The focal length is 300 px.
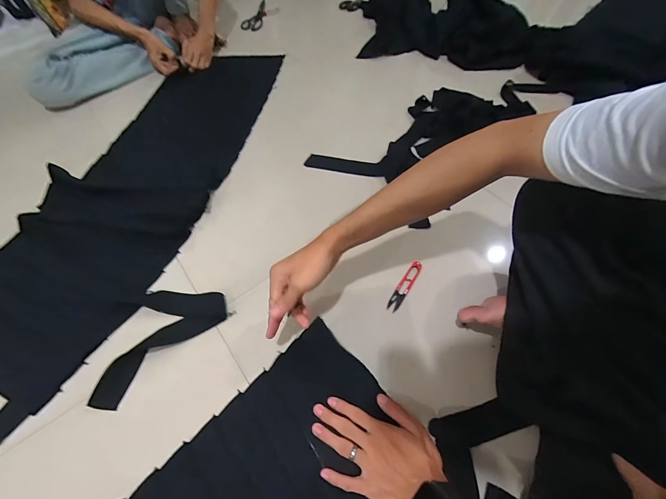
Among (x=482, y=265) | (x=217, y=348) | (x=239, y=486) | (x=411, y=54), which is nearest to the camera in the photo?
(x=239, y=486)

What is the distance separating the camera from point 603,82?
850mm

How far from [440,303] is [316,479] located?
32.1 centimetres

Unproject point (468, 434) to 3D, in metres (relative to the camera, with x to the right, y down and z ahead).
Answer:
(0.188, 0.259, 0.425)

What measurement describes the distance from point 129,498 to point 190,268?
0.349m

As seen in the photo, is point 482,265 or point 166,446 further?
point 482,265

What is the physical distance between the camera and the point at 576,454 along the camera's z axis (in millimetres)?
375

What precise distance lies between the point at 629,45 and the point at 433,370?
1076 millimetres

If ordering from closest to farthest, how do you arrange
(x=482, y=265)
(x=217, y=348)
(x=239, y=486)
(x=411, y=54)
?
(x=239, y=486) < (x=217, y=348) < (x=482, y=265) < (x=411, y=54)

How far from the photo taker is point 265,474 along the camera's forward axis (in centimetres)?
41.0

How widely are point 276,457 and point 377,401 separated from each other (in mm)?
159

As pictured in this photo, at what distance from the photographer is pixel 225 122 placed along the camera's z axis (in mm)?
1079

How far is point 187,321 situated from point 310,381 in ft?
0.784

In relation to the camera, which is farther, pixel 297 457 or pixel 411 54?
pixel 411 54

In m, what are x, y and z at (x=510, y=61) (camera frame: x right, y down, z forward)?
(0.521, -0.550, 0.892)

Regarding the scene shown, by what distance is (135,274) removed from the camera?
571 mm

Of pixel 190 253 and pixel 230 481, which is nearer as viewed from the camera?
pixel 230 481

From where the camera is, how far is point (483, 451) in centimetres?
41.3

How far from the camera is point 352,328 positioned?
0.506 m

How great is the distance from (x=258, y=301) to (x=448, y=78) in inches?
35.02

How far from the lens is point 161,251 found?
0.596 meters

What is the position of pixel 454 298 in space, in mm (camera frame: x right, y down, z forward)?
(212, 86, 529)

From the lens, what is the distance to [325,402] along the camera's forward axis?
0.445 meters
